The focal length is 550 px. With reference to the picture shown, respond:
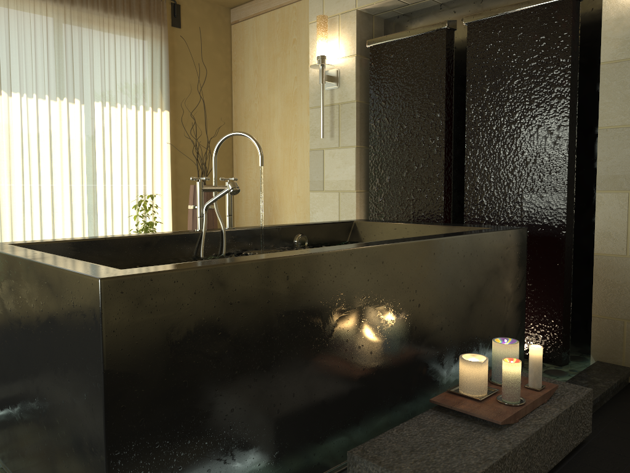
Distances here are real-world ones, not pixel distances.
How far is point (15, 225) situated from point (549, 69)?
3635 millimetres

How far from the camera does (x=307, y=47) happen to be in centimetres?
451

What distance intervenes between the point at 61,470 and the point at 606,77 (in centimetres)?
275

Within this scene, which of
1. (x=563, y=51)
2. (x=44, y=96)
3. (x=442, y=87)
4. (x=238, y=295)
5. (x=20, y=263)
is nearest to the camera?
(x=238, y=295)

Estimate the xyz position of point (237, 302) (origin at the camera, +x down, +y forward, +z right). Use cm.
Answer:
(20, 144, -20)

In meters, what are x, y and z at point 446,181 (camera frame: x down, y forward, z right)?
(-0.29, 3.33, 0.80)

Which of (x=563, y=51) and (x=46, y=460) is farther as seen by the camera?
(x=563, y=51)

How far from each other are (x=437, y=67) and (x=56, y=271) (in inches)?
103

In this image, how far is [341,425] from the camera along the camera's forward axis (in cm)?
176

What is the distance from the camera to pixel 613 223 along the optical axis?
2642mm

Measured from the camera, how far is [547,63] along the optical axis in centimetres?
284

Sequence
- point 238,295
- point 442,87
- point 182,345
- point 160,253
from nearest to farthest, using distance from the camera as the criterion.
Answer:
point 182,345
point 238,295
point 160,253
point 442,87

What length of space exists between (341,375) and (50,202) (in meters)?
3.21

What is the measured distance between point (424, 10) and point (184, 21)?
89.4 inches

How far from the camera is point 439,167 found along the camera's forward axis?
10.9 feet

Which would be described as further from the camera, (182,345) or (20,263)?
(20,263)

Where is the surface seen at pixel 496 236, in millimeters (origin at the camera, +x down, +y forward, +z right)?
(36, 2457, 819)

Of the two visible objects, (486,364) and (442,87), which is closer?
(486,364)

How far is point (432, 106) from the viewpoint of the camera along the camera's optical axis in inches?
132

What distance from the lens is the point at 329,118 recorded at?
3932 millimetres

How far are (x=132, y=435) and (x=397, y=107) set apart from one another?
2768 millimetres

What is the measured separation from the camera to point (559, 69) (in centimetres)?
280

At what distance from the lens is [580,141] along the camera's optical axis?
3017 millimetres
